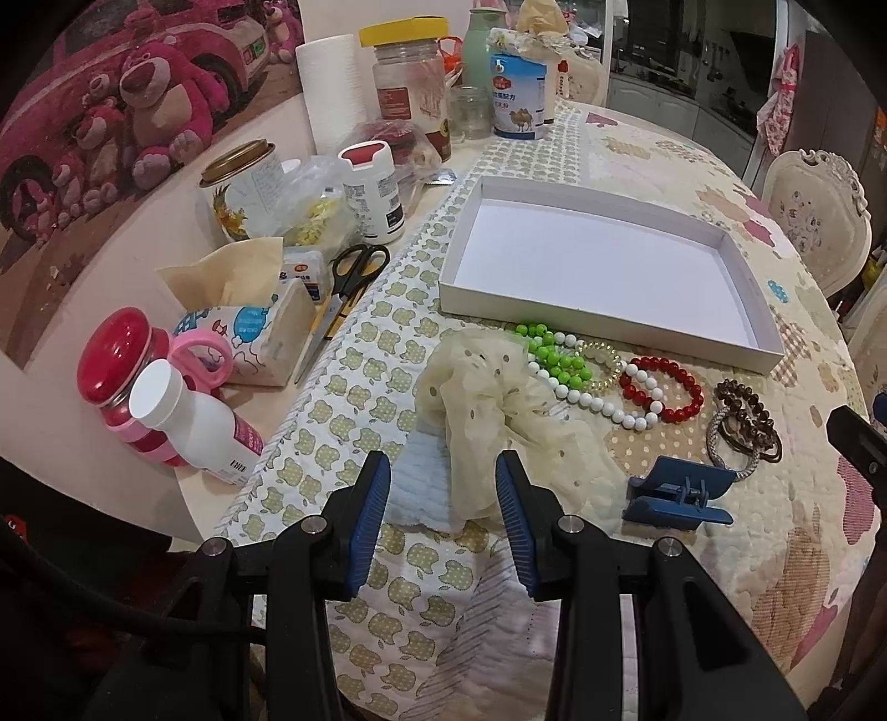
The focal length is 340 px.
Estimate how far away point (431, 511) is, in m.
0.171
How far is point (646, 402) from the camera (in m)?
0.222
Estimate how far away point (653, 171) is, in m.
0.454
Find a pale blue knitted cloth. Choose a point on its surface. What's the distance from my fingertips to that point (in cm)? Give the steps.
Where the fingertips would meet: at (443, 461), depth ≈ 13.1 cm
Pale blue knitted cloth: at (419, 488), depth ≈ 17.6 cm
Ahead = object depth − fingertip depth = 17.6 − 13.1 = 4.5 cm
Right of the fingertips ≈ -1.3 cm
Down from the fingertips ≈ 2.8 cm
Total distance = √(ahead² + right² + down²) = √(4.5² + (-1.3)² + 2.8²) = 5.5 cm
